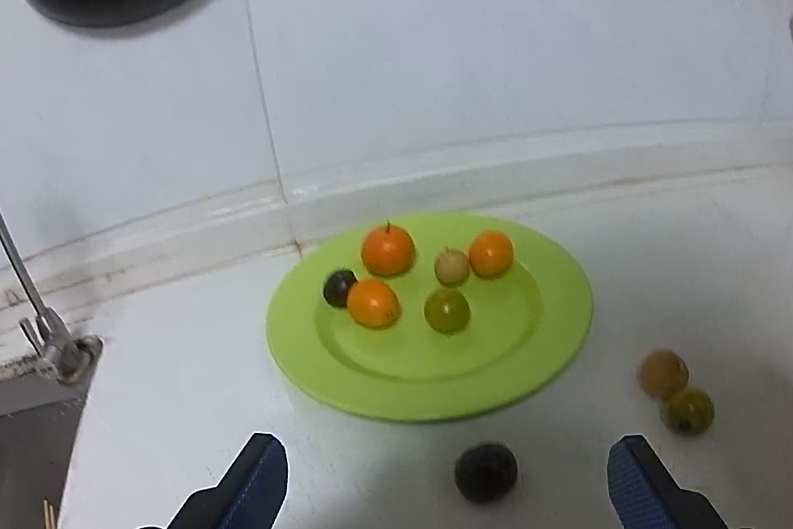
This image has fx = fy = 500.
Input: For an arm entering from the right edge of the camera's view, which of the green fruit @ x=687, y=410 or the dark fruit @ x=486, y=471 is first in line?
Output: the green fruit
Input: Would shoving the brownish fruit @ x=663, y=373 rightward bring it closer to the middle of the picture?
Output: no
Input: If the dark fruit @ x=486, y=471 and the green fruit @ x=687, y=410 were both pushed rightward across the camera's view, which of the green fruit @ x=687, y=410 or the dark fruit @ x=486, y=471 would be in the lead?
Output: the green fruit
Input: Which of the dark fruit @ x=486, y=471 or the brownish fruit @ x=663, y=373 survives longer if the picture is cropped upward from its bottom?
Output: the brownish fruit
